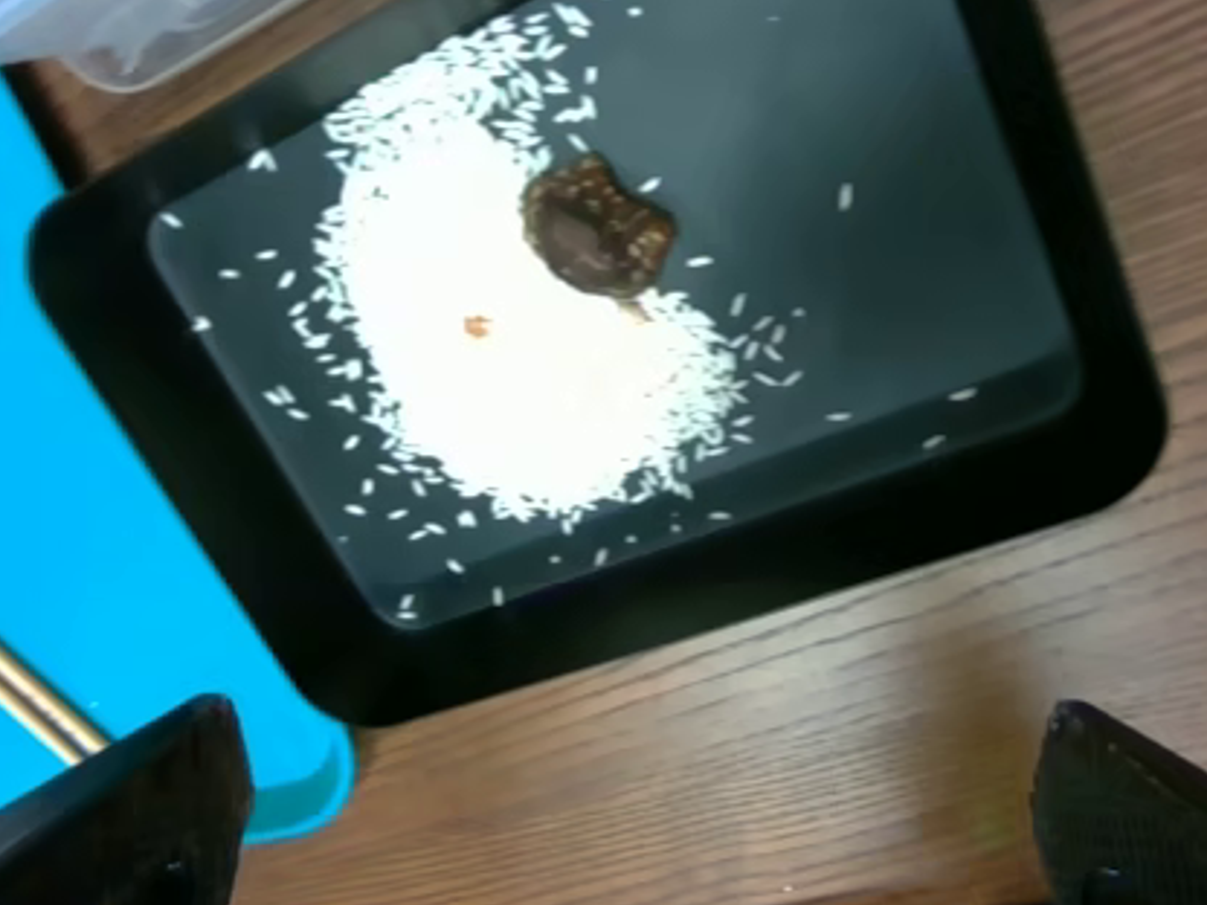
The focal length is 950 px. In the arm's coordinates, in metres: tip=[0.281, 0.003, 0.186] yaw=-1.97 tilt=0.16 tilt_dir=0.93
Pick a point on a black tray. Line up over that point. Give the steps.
Black tray: at (944, 291)
Spot straight below the gripper: (743, 275)
Gap right in the picture ≈ 0.056 m
Gap up in the picture ≈ -0.002 m
Picture right, in the arm's axes = (cos(yaw), sin(yaw)) = (cos(-1.97), sin(-1.97)) = (-0.389, -0.921)
Picture up, in the arm's axes = (-sin(yaw), cos(yaw)) = (0.921, -0.389)
Move = gap right × picture right + gap up × picture up = 0.056 × (-0.389, -0.921) + (-0.002) × (0.921, -0.389) = (-0.024, -0.051) m
Goal = tip + move = (0.281, 0.003) + (-0.024, -0.051) = (0.257, -0.048) m
Distance to move = √((-0.024)² + (-0.051)²) = 0.056 m
Lined up before moving (within 0.02 m)? 0.056 ≥ 0.02, so no
